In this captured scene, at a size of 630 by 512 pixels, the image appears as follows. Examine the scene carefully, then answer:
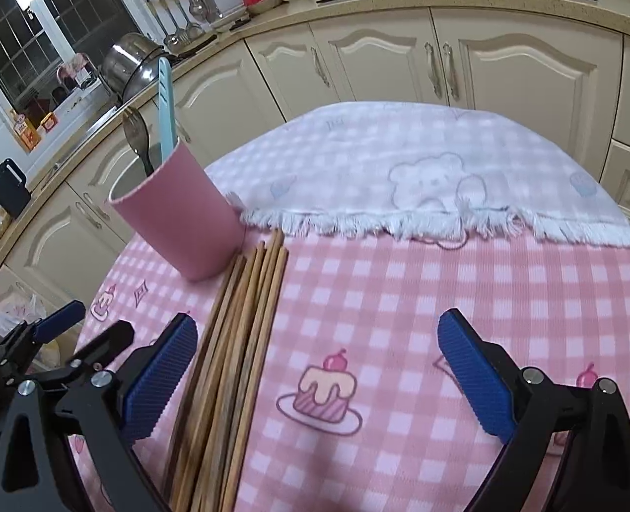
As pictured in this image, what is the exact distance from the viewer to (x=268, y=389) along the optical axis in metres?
0.187

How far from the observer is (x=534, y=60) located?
37.4 cm

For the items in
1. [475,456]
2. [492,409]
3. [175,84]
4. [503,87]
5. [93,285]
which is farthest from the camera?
[93,285]

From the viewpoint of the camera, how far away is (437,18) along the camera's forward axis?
1.490 feet

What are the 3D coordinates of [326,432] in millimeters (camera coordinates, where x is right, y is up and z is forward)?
(7, -103, 157)

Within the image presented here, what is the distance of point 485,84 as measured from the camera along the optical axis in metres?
0.506

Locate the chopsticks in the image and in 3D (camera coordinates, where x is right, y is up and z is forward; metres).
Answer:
(237,349), at (-0.054, -0.065, 0.201)

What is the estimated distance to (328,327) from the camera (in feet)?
0.651

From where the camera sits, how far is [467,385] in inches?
3.45

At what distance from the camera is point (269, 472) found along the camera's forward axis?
0.494 ft

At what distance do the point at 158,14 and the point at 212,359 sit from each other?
174.2 centimetres

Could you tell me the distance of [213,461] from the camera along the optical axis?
0.157 m

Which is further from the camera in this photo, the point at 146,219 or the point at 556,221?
the point at 146,219

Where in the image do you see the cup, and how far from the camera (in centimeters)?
[182,215], 22.2 centimeters

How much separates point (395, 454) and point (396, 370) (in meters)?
0.050

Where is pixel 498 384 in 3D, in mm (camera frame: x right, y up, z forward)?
(51, -37, 69)

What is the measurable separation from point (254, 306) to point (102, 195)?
1.019m

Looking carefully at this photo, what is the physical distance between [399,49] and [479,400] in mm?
762

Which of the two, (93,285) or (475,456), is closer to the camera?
(475,456)
